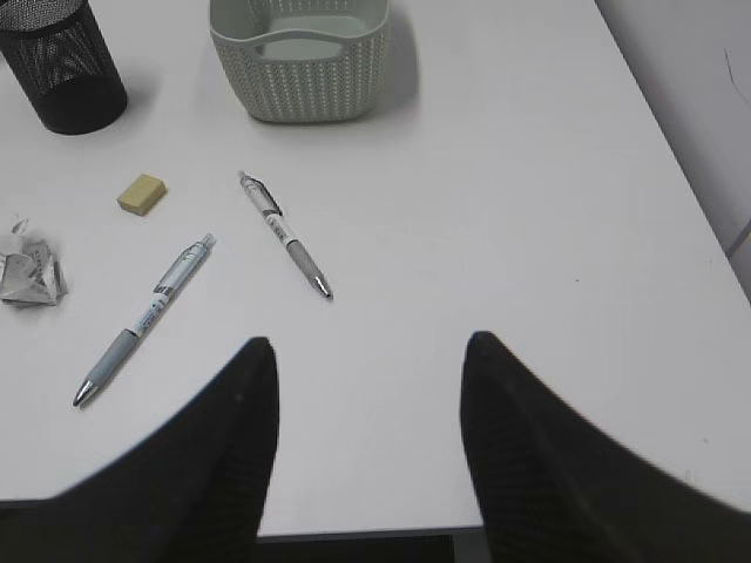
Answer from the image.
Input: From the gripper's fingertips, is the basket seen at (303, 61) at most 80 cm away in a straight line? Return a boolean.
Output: True
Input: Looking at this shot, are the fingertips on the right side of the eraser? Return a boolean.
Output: True
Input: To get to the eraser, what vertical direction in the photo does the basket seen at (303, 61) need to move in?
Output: Down.
